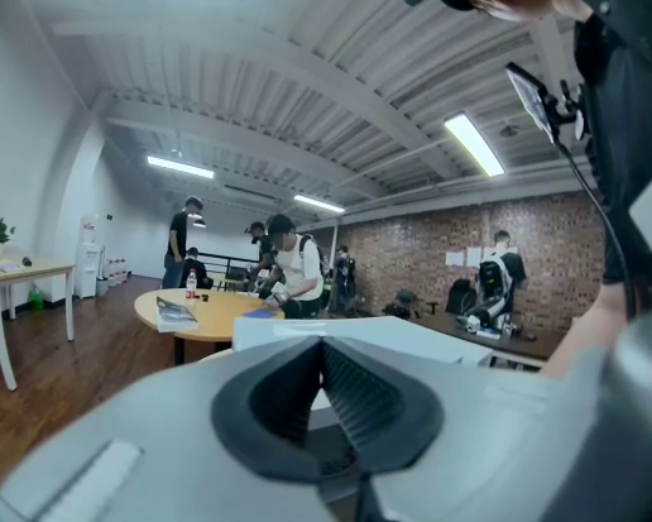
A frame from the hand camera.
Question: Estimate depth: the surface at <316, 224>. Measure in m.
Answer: 5.221 metres.

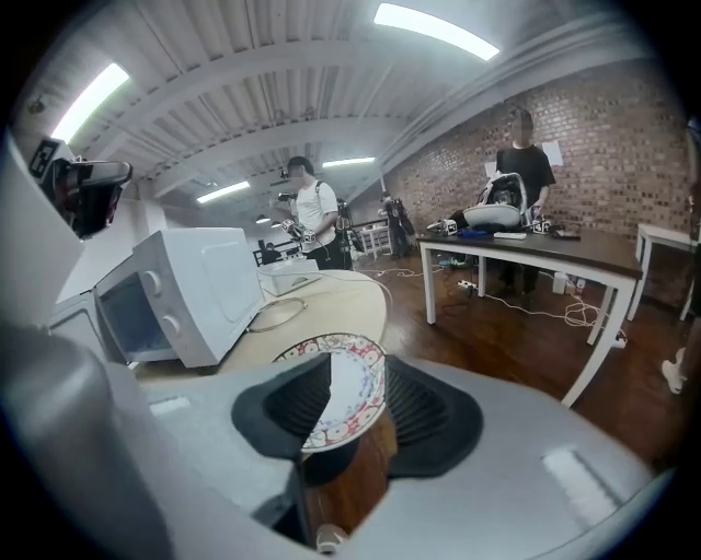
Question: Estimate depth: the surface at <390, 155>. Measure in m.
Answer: 3.532 metres.

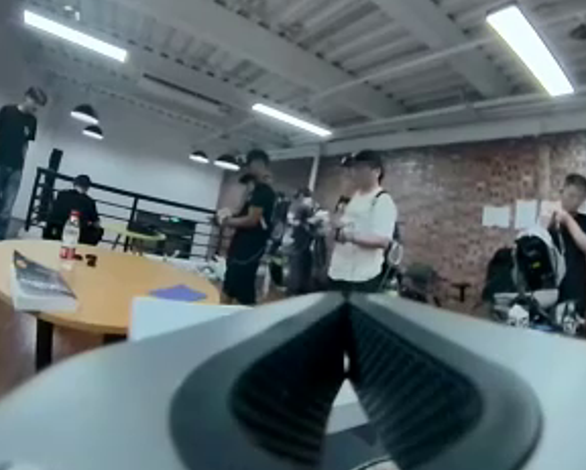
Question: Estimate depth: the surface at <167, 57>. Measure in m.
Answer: 3.743 metres.

